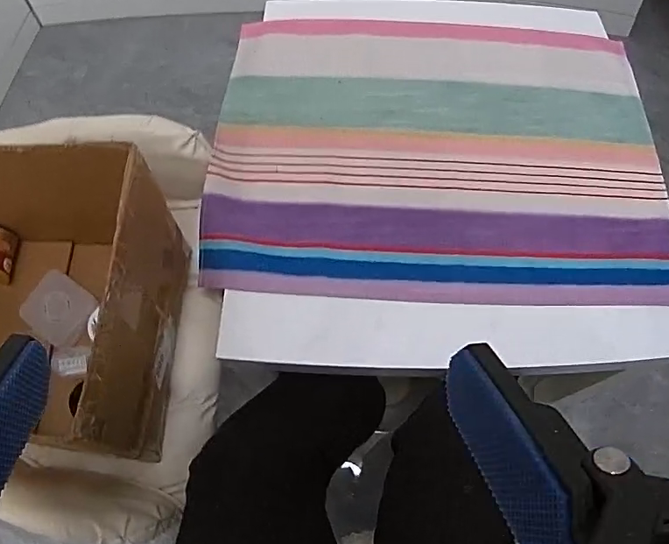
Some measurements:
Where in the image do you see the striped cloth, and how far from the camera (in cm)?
433,170, 64 centimeters

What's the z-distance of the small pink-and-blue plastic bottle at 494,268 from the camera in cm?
No small pink-and-blue plastic bottle in view, so I can't say.

